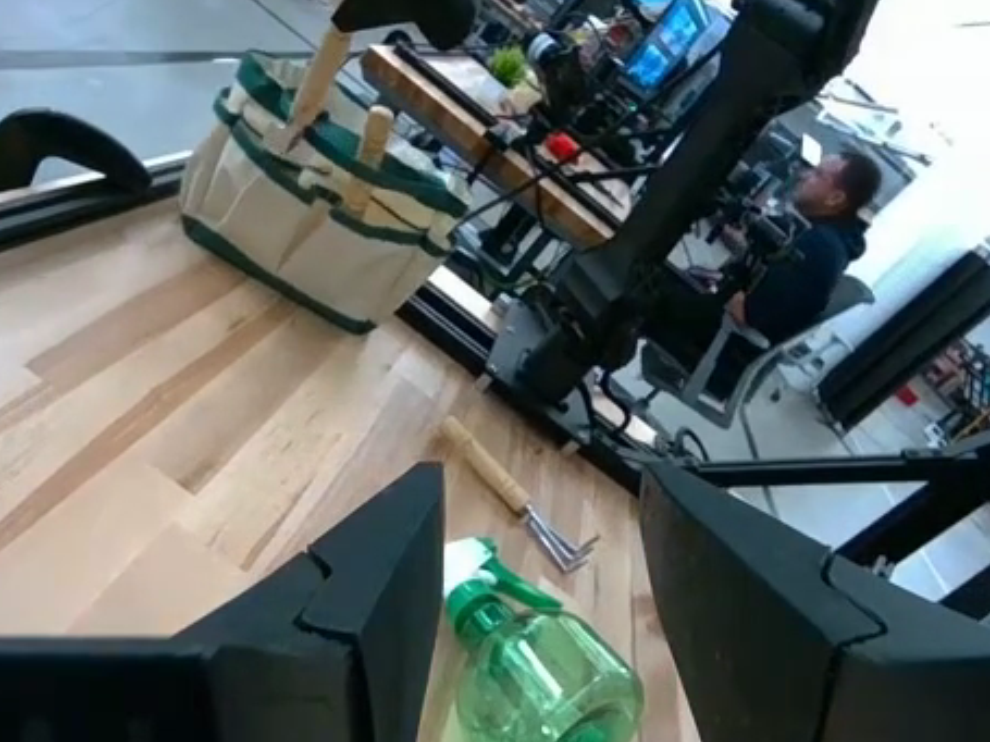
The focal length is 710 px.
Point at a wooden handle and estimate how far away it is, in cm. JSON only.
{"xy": [488, 468], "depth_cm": 56.5}
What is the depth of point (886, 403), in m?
5.35
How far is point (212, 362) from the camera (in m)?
0.47
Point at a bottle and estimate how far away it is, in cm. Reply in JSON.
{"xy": [547, 688], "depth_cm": 33.6}
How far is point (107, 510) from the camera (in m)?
0.34
